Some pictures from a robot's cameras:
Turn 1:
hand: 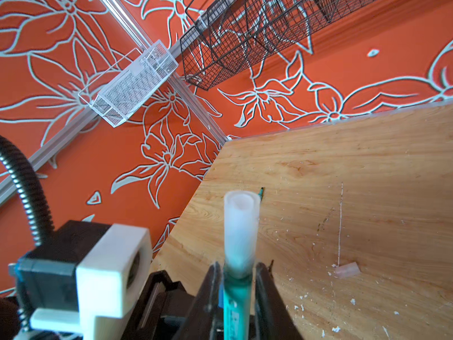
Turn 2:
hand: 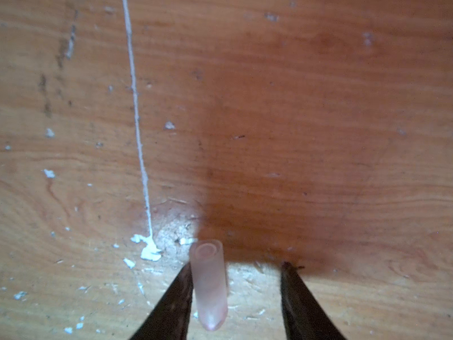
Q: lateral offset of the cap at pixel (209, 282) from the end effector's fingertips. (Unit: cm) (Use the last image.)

1.1 cm to the left

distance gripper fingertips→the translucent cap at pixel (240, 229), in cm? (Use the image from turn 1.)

~3.0 cm

